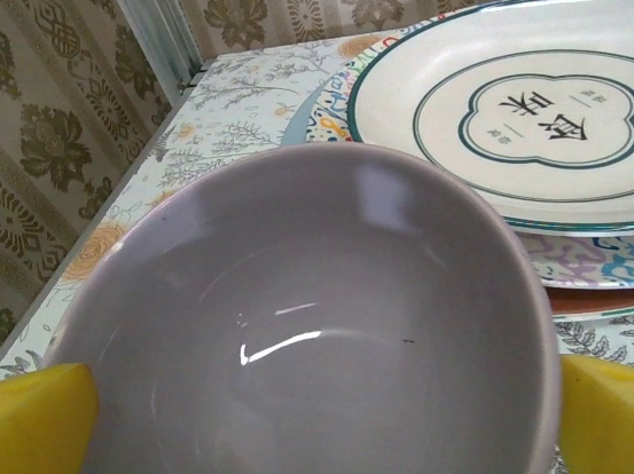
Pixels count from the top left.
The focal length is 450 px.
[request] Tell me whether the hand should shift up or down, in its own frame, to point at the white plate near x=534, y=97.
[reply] up
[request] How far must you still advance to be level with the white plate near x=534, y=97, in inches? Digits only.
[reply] 6.9
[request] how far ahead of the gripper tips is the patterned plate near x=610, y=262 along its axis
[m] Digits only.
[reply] 0.070
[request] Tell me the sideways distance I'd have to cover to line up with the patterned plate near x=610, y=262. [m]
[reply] 0.109 right
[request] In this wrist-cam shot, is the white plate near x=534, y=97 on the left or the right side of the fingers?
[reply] right
